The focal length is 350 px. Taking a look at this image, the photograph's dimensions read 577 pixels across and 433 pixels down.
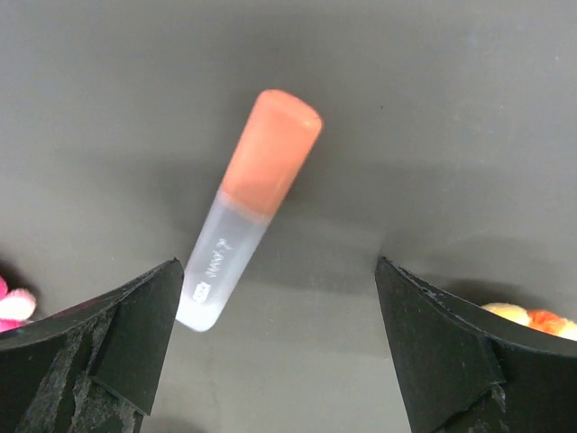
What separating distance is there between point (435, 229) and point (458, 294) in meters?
0.033

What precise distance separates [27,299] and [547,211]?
0.249 m

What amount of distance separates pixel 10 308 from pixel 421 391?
0.207m

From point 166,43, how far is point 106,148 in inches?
2.12

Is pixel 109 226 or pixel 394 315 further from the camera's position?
pixel 109 226

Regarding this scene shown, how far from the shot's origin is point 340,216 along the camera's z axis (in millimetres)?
145

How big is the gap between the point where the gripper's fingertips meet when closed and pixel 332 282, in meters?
0.027

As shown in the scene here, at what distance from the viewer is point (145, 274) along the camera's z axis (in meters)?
0.124

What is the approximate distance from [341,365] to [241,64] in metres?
0.147

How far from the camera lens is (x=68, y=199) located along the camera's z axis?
170 mm

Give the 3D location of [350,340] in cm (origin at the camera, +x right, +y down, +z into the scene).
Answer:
(3.0, 5.9, 17.1)

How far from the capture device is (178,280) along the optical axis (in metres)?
0.145

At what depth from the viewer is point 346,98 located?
4.92 inches

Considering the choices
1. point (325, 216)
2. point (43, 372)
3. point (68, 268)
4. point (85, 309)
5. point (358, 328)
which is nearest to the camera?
point (43, 372)

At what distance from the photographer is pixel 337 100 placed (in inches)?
4.95

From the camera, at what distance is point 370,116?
12.6cm

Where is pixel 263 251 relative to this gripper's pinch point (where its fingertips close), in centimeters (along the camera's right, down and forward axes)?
(-0.7, -0.6, 1.1)

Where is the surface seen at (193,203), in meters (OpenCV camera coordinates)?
(-0.042, -0.007, 0.156)

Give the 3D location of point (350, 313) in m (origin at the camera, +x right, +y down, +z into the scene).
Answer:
(0.029, 0.044, 0.165)

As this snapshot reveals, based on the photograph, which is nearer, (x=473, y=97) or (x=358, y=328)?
(x=473, y=97)

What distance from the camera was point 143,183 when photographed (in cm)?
15.7

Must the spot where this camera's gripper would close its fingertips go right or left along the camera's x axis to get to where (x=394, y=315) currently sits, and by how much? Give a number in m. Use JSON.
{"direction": "right", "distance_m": 0.042}

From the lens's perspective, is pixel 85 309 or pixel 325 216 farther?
pixel 325 216

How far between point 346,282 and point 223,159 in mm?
76

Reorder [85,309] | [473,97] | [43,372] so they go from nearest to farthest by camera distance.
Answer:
[43,372]
[85,309]
[473,97]

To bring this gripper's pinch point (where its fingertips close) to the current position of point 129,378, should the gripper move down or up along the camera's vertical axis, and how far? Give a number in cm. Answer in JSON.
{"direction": "down", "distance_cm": 2.5}

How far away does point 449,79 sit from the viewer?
11.6cm
